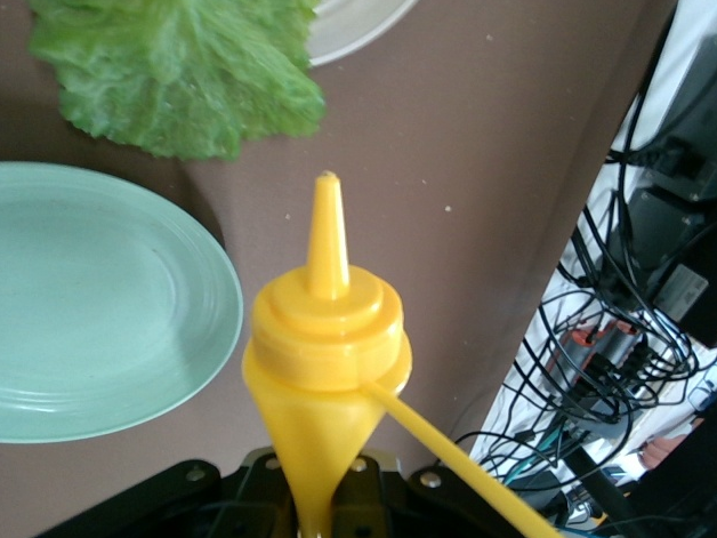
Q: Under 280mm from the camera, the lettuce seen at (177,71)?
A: Yes
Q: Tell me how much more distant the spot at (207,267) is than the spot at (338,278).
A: 165mm
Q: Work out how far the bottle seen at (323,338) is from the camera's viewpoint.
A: 103mm
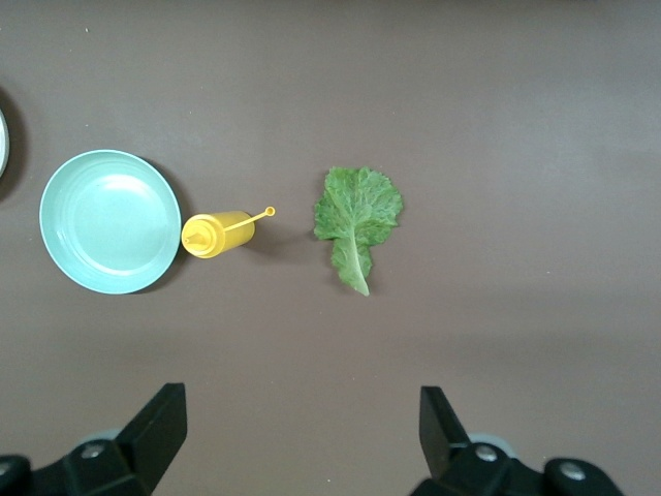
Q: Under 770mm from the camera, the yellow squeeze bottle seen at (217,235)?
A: Yes
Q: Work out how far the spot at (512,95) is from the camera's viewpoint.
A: 529mm
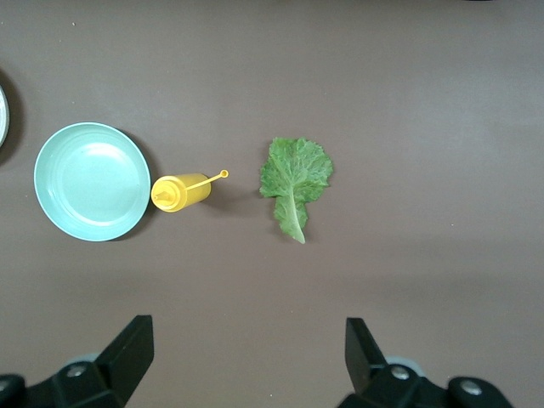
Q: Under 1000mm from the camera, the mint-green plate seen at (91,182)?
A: Yes
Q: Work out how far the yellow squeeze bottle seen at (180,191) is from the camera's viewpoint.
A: 417mm
